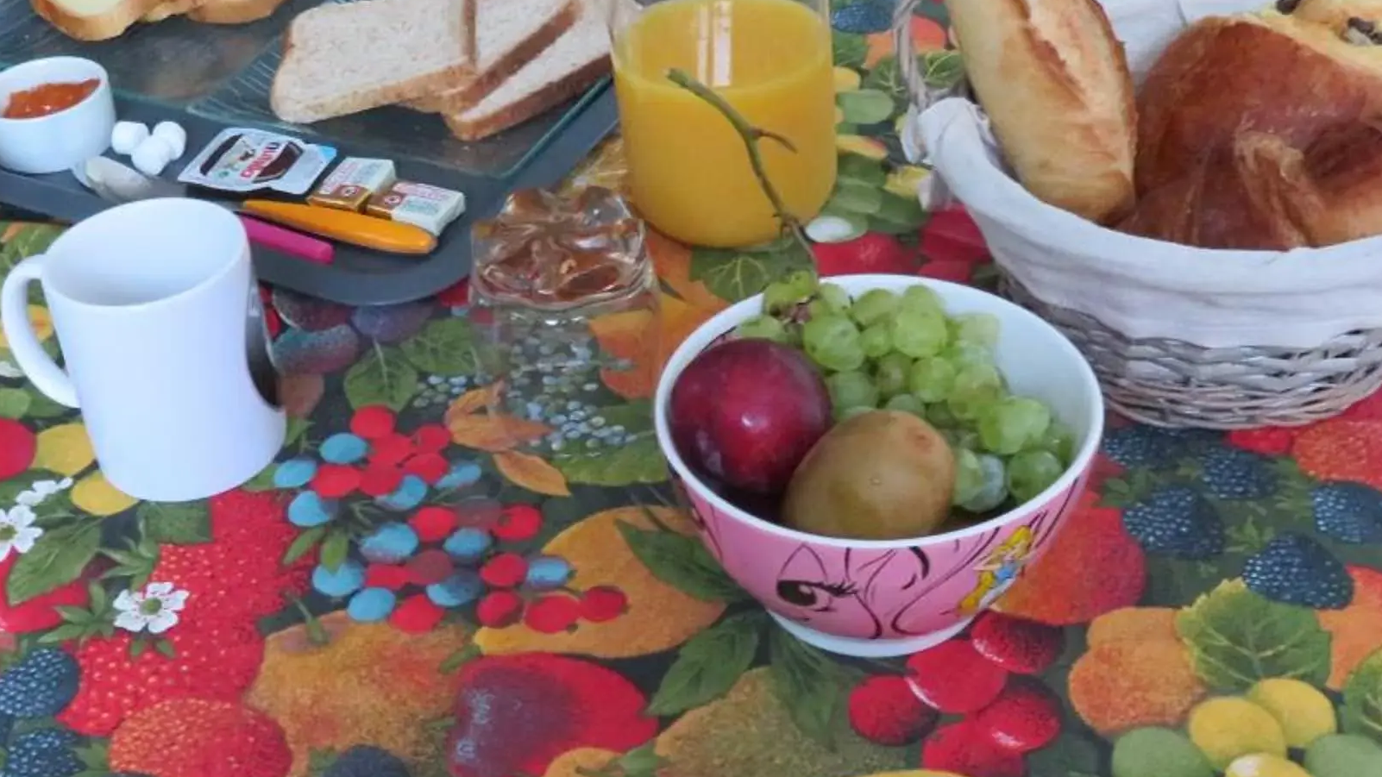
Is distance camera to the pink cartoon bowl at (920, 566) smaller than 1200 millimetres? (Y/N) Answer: Y
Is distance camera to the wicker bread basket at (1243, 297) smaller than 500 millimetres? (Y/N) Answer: N
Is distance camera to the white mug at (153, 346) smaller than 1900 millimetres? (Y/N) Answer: Y
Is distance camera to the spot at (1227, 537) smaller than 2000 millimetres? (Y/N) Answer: Y
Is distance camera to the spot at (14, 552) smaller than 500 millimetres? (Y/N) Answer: N
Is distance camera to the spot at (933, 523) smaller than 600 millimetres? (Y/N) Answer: N
